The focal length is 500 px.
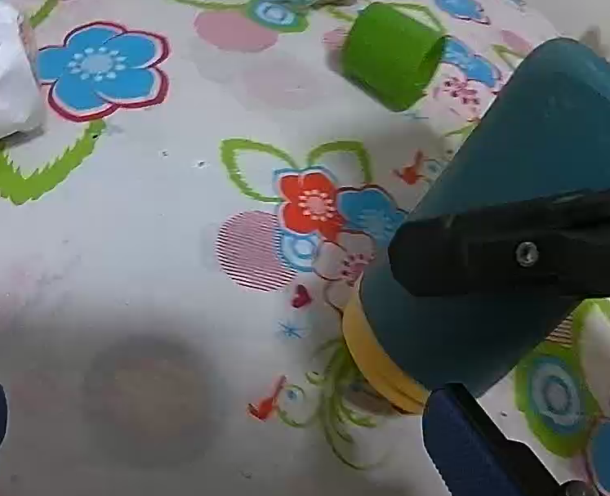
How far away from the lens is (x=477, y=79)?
0.352 m

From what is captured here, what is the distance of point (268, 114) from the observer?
0.253 m

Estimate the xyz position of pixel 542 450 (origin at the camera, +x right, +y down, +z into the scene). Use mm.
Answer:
(102, 83, 181)

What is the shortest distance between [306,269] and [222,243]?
0.115ft

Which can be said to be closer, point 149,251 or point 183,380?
point 183,380

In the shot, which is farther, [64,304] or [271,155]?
[271,155]

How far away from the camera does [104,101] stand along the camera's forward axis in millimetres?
227

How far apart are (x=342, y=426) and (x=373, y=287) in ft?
0.168

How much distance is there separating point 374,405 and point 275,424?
0.123 feet

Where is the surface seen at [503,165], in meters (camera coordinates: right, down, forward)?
(0.049, -0.019, 0.114)

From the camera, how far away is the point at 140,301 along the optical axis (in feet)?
0.559

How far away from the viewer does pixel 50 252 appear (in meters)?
0.171

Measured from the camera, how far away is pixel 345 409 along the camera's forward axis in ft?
0.557

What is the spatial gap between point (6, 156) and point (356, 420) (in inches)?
7.11

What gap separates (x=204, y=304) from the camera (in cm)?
17.8

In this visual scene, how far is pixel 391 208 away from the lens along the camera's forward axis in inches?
9.31

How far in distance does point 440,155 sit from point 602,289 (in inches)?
8.05

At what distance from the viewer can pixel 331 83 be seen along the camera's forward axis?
28.7cm

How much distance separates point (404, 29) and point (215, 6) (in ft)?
0.440

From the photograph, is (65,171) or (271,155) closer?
(65,171)

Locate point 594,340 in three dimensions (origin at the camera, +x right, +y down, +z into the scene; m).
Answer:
(0.153, 0.047, 0.228)

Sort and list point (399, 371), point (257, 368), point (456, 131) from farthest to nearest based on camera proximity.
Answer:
point (456, 131) → point (257, 368) → point (399, 371)

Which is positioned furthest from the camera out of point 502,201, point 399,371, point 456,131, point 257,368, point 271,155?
point 456,131
